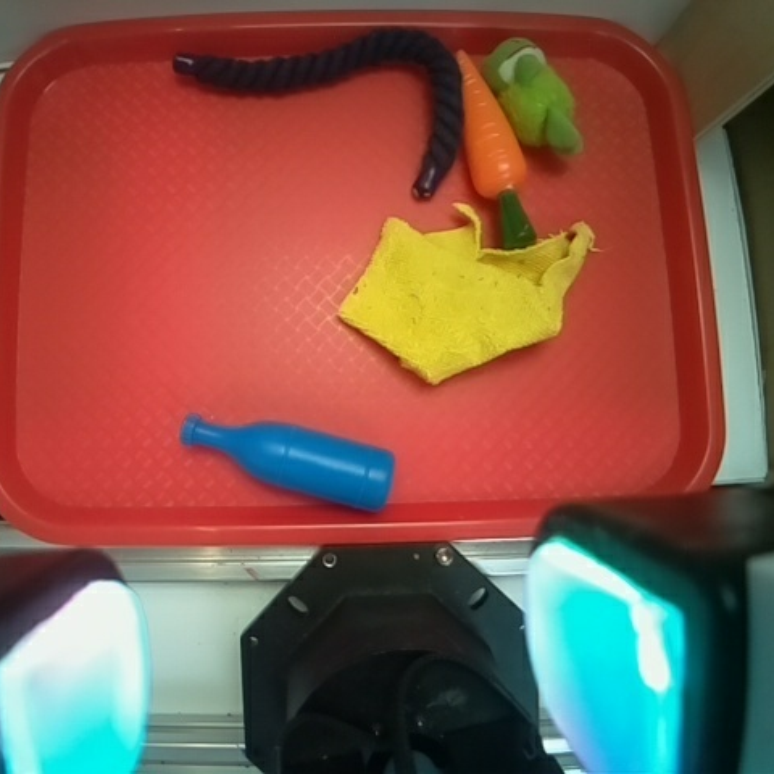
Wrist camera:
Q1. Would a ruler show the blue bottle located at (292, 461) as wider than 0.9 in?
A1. yes

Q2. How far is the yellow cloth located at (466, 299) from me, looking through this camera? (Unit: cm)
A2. 26.7 cm

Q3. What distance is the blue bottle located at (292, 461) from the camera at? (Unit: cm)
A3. 26.6 cm

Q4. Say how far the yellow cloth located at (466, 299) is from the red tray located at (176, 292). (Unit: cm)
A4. 15.7 cm

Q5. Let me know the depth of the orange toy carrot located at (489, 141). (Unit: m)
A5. 0.282 m

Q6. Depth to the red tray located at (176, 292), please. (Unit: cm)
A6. 29.3 cm

